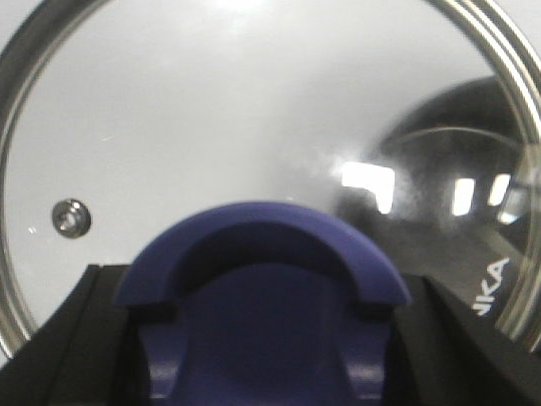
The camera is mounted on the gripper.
Input: Measure pixel (x=174, y=12) to pixel (x=154, y=84), straight line. In inches, please.
Output: ~1.9 inches.
Input: camera to pixel (x=39, y=51) distance pls
In inches, please.
Output: ~8.3 inches.
Input: For this image, determine the depth of pixel (x=154, y=84). In inches, please.
Output: ~12.2 inches.
Input: Pixel (x=94, y=145) is how far from pixel (x=378, y=65) (inches)?
Output: ~7.3 inches.
Input: How far does pixel (x=39, y=51) sit from pixel (x=427, y=198) (inches)?
Output: ~8.7 inches.
